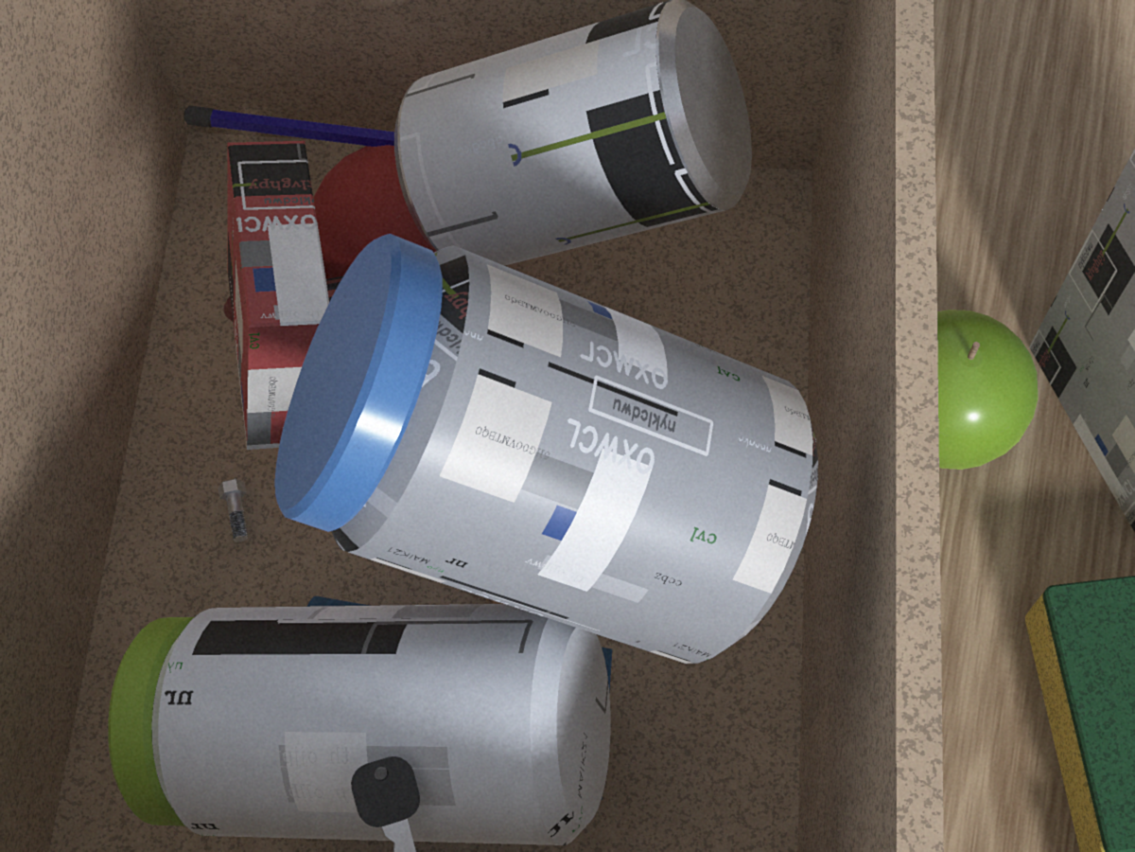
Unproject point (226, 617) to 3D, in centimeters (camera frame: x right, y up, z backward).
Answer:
(-10.7, -6.0, -54.3)

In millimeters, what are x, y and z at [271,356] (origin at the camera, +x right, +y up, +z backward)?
(-100, 23, -585)

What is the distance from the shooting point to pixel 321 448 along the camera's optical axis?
1.493 feet

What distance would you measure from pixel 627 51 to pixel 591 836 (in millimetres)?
285

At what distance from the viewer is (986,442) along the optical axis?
667 millimetres

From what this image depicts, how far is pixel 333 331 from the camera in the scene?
0.489m

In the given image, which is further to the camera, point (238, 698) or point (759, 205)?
point (759, 205)

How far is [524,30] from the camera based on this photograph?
68.6cm

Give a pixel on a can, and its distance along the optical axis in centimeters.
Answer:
[577, 137], 58.1 centimeters

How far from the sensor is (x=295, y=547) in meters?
0.692

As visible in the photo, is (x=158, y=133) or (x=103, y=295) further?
(x=158, y=133)

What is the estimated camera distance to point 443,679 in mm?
502

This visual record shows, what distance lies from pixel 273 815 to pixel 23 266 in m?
0.201

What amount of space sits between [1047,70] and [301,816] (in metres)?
0.486

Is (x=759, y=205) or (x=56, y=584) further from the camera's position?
(x=759, y=205)

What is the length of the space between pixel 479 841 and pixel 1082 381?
1.059 ft

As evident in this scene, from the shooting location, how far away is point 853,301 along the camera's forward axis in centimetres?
58.6

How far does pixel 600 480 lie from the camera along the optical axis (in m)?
0.456
